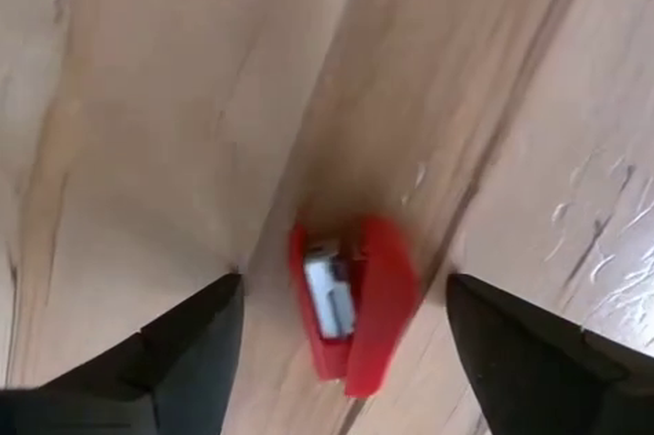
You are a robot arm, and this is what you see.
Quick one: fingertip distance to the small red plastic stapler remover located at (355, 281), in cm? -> 0.9 cm
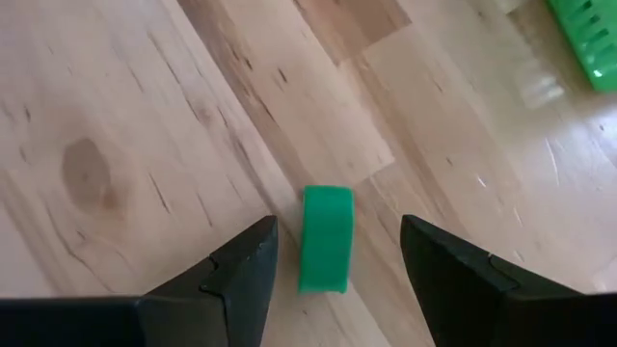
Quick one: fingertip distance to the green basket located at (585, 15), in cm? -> 15.1 cm
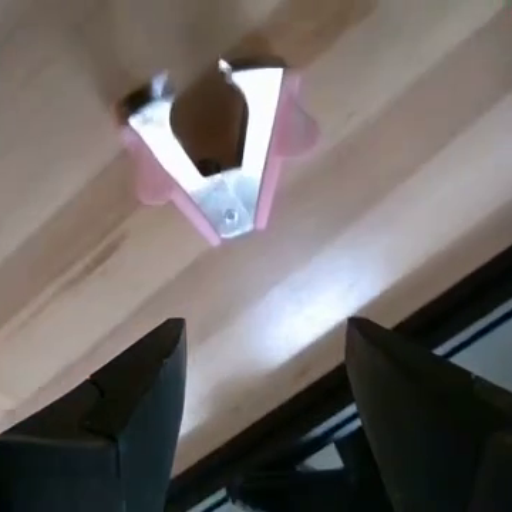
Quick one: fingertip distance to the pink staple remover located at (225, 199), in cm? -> 4.0 cm
